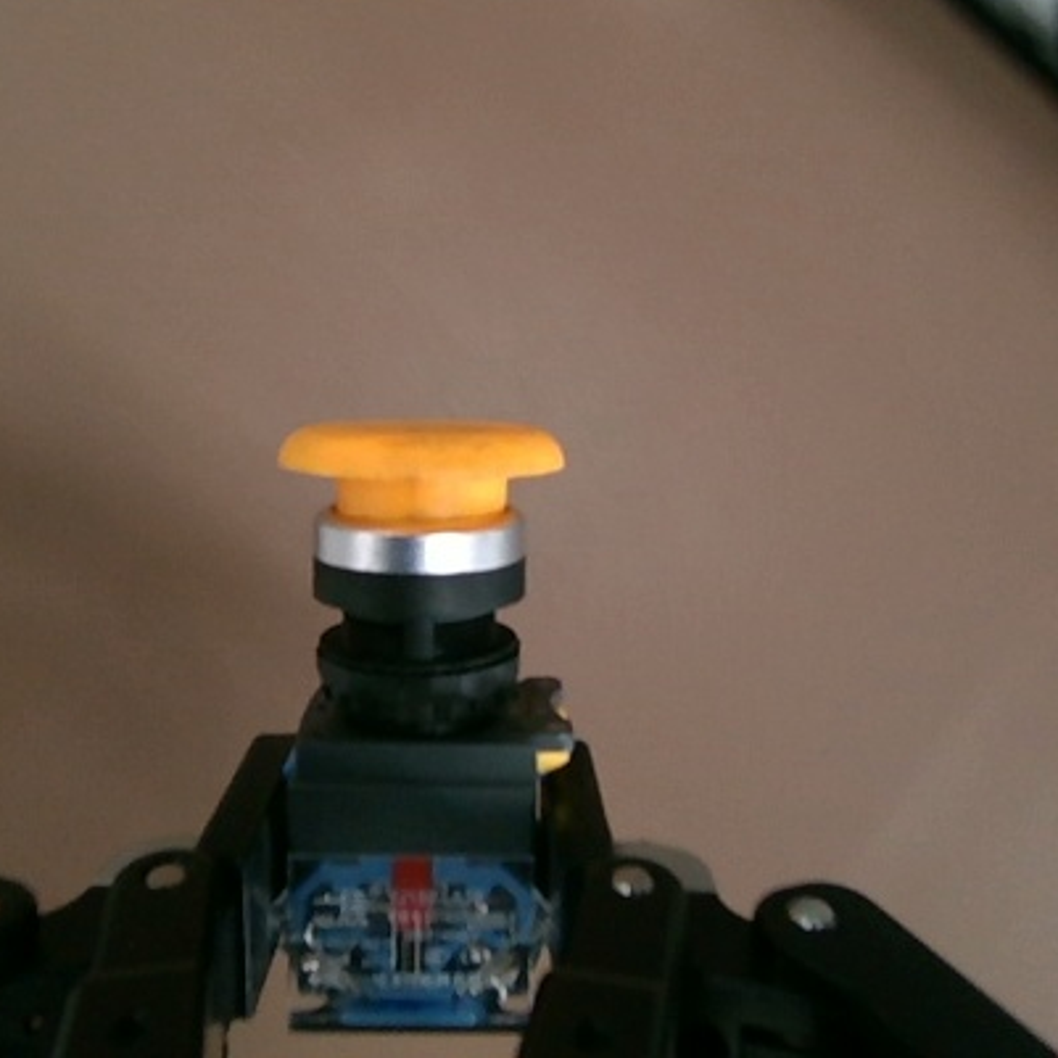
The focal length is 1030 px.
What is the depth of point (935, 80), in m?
0.517
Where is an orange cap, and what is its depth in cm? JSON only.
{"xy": [402, 470], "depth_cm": 14.4}
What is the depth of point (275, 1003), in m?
0.479
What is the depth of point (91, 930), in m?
0.115
